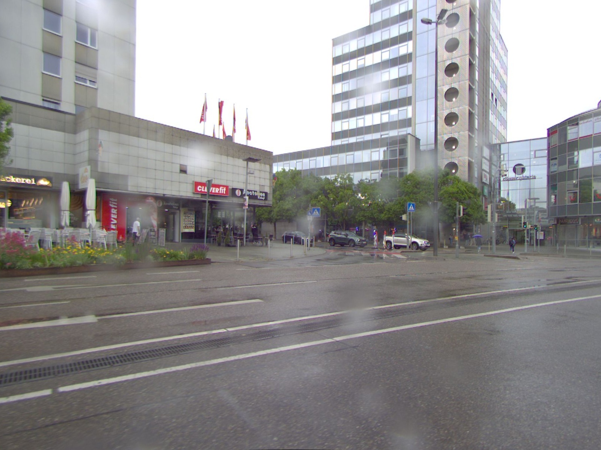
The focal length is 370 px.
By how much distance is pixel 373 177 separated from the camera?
57471 millimetres

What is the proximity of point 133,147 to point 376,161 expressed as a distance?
45.4 meters

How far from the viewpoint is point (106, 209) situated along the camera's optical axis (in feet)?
74.8

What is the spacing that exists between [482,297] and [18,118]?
24.4 metres

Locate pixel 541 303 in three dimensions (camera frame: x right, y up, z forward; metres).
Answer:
(4.68, -1.47, 7.27)

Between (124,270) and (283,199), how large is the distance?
166 feet

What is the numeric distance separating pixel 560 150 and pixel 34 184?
186 feet

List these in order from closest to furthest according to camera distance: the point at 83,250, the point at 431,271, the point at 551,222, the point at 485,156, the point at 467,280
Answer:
the point at 467,280, the point at 83,250, the point at 431,271, the point at 551,222, the point at 485,156

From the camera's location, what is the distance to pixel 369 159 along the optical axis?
205 ft

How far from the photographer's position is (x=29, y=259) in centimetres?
1041

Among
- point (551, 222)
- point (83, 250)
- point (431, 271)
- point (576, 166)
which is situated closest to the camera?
point (83, 250)

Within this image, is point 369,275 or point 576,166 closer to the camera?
point 369,275

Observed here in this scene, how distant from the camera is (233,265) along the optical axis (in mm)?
12903

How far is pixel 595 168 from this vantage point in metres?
45.0

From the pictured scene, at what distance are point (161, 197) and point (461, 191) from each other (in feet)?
119

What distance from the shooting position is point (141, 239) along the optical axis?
40.2 feet

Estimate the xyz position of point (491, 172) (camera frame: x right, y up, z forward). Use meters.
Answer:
(12.60, 3.34, 24.63)

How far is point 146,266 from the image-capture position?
1207 centimetres

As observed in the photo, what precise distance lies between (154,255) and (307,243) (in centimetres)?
1489

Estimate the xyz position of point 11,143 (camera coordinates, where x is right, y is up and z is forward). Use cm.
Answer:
(-1599, 433, 2019)

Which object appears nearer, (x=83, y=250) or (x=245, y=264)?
(x=83, y=250)

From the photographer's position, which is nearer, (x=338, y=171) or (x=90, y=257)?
(x=90, y=257)

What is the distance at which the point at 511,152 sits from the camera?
64.9 metres
